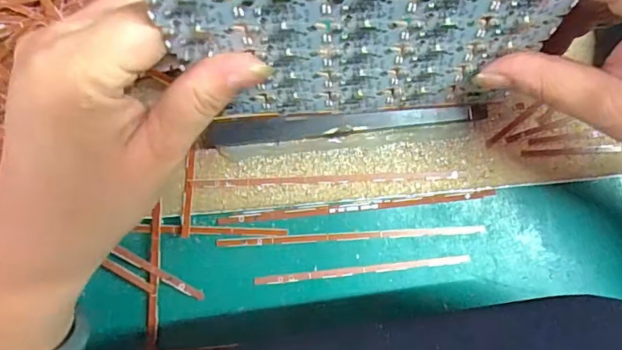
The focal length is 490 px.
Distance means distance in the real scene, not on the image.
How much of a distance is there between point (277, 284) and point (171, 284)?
0.06 meters

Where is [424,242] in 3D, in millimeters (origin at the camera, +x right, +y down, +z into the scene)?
(64, 38, 272)

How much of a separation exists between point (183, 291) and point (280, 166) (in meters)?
0.08

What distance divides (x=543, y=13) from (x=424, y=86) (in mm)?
65

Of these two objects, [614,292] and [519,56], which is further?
[614,292]

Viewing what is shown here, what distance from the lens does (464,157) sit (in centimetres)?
26.4

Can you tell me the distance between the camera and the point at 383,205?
27.1 cm

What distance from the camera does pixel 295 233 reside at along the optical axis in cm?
27.2

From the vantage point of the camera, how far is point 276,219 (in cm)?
27.3

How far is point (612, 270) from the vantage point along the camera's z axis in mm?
271

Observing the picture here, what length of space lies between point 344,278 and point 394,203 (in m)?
0.05

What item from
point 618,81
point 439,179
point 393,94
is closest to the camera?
point 618,81

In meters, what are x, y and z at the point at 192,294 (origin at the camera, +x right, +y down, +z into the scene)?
(-0.062, 0.063, 0.269)

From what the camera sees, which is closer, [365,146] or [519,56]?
[519,56]

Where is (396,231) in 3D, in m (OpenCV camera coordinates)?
(0.048, 0.032, 0.272)

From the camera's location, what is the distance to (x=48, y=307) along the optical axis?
208mm

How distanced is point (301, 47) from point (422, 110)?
83 millimetres

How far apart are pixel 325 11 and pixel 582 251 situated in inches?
8.28

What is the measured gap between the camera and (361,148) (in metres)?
0.27

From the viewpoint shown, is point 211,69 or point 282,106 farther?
point 282,106

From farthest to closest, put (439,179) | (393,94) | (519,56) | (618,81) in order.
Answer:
(439,179), (393,94), (519,56), (618,81)

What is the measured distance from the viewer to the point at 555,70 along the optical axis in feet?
0.60

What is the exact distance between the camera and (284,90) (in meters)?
0.22
